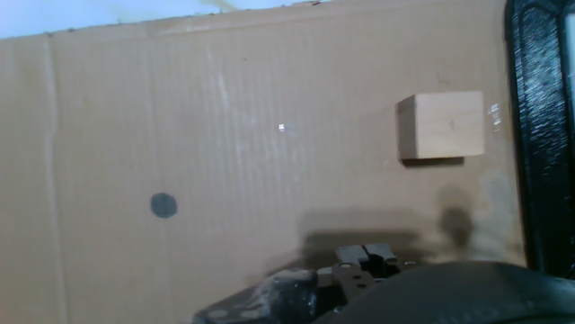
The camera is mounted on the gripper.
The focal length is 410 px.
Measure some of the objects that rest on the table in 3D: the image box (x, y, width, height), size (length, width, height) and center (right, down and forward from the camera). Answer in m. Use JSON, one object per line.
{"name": "wooden cube", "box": [397, 92, 87, 67], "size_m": [0.054, 0.047, 0.053], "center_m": [0.118, -0.027, 0.326]}

